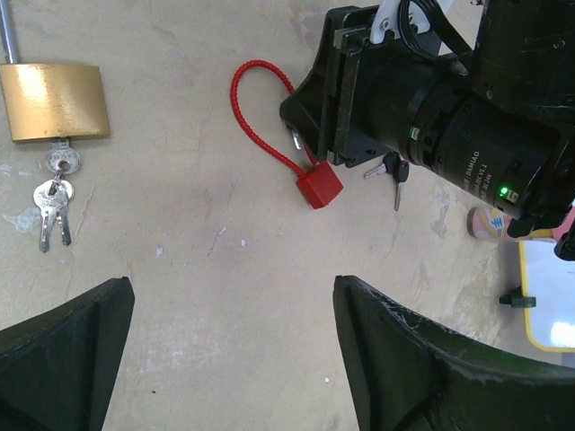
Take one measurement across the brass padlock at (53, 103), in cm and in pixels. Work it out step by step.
Real size ≈ 4.4 cm
Edge pixels: (51, 64), (56, 136)
Apparent size = √((56 - 51)² + (136 - 64)²) = 72 px
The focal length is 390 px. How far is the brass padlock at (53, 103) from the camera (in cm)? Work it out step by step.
Depth = focal length · real size / apparent size = 390 · 4.4 / 72 = 23.8 cm
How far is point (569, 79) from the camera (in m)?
0.143
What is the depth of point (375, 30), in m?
0.216
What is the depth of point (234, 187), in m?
0.316
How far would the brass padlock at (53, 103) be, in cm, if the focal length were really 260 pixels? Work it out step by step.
Depth = focal length · real size / apparent size = 260 · 4.4 / 72 = 15.9 cm
